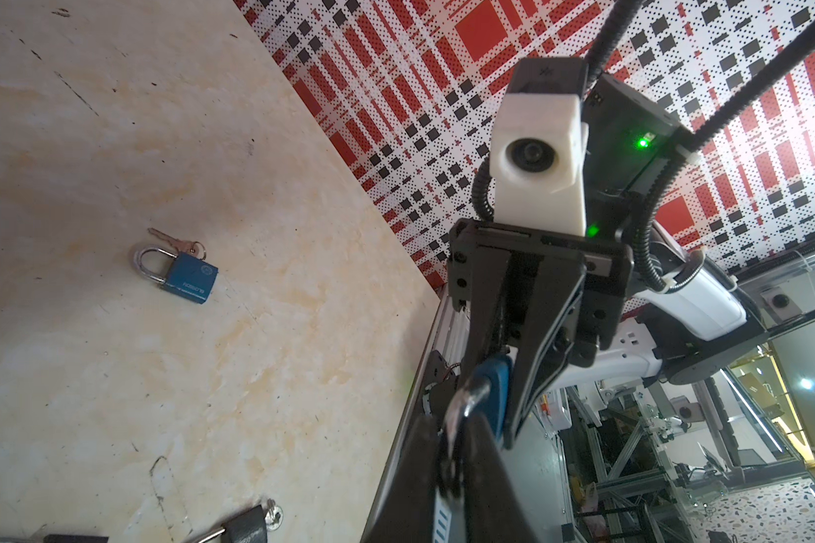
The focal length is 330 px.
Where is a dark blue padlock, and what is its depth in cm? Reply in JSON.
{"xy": [188, 281], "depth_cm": 30.0}
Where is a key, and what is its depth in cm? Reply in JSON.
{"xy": [184, 246], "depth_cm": 32.4}
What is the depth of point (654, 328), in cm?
44.1
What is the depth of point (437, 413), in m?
0.477
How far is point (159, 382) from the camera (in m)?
0.263
